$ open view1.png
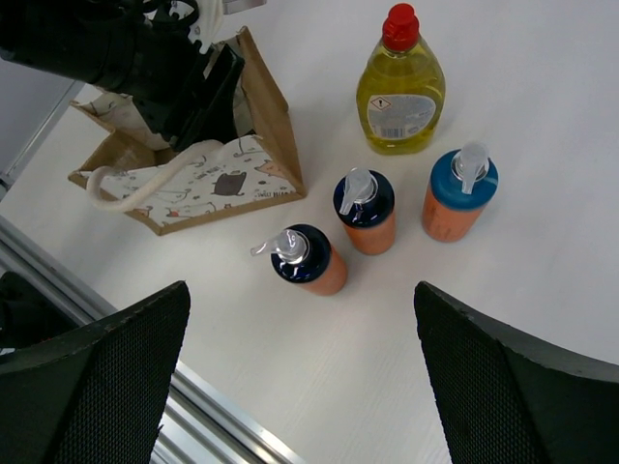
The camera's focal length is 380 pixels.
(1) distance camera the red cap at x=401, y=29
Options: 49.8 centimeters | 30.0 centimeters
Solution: 30.0 centimeters
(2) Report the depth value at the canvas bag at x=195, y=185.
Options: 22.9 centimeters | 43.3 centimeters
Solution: 43.3 centimeters
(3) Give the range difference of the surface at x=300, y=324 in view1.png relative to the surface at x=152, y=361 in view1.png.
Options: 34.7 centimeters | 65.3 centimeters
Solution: 34.7 centimeters
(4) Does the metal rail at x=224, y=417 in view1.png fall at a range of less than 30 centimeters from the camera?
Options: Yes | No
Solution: No
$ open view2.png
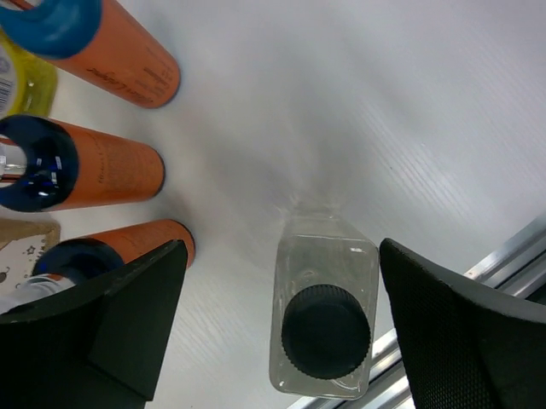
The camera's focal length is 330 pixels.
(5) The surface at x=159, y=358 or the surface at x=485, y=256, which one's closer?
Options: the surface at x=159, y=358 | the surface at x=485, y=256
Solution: the surface at x=159, y=358
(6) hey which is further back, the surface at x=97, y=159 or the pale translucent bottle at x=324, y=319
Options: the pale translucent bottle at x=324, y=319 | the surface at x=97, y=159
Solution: the surface at x=97, y=159
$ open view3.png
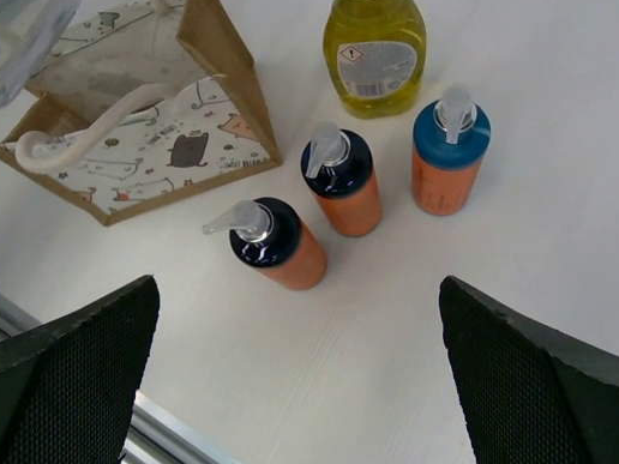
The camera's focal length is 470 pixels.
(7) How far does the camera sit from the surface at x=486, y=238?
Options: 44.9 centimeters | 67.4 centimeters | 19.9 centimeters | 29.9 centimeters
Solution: 44.9 centimeters
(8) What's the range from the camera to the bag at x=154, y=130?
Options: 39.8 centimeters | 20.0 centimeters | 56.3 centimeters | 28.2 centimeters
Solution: 39.8 centimeters
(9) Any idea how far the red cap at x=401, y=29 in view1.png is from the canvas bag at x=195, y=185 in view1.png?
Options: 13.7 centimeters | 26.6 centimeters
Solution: 26.6 centimeters
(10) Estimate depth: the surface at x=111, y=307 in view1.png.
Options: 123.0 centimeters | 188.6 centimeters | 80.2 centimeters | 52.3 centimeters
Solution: 52.3 centimeters
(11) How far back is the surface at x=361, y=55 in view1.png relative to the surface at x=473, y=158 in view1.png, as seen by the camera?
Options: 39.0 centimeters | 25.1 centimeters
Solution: 25.1 centimeters
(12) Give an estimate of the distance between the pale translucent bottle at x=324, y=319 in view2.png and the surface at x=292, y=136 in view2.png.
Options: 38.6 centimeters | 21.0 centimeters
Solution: 21.0 centimeters
